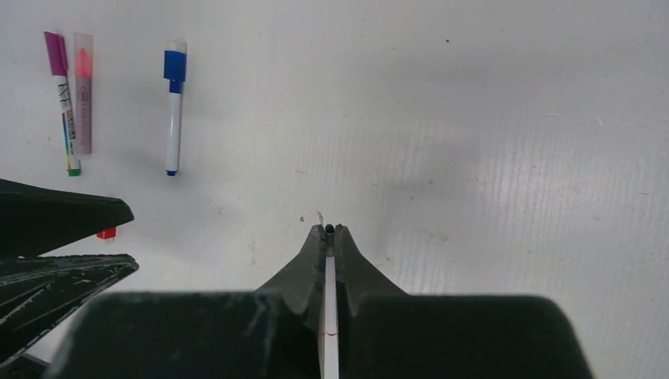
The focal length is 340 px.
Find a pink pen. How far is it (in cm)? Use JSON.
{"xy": [82, 39], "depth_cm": 31.7}
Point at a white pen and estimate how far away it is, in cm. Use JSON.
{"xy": [175, 53], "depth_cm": 27.6}
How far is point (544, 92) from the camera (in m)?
0.200
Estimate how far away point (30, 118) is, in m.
0.366
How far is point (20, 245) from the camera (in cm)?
20.2
